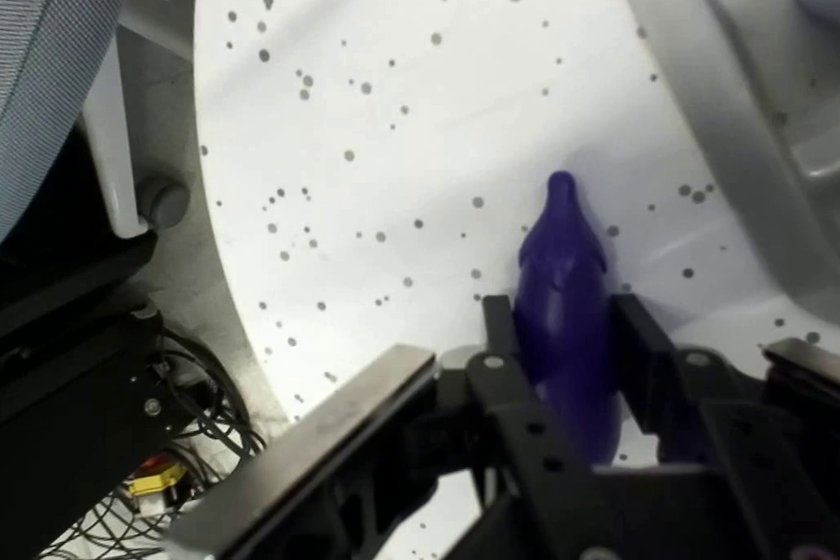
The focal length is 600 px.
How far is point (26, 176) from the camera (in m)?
0.363
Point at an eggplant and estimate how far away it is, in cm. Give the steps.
Position in the image: (565, 340)
Opposite edges: (514, 324), (611, 314)
Size in pixels = √((611 − 514)² + (324 − 314)²) = 98 px
Real size ≈ 2.5 cm
Distance from the camera = focal length × real size / size in pixels = 600 × 2.5 / 98 = 15.3 cm
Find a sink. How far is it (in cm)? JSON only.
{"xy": [733, 136], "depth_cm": 14.3}
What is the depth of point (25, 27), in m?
0.302
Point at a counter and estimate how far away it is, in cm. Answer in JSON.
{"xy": [404, 162], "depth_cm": 17.6}
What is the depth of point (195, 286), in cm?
90.2
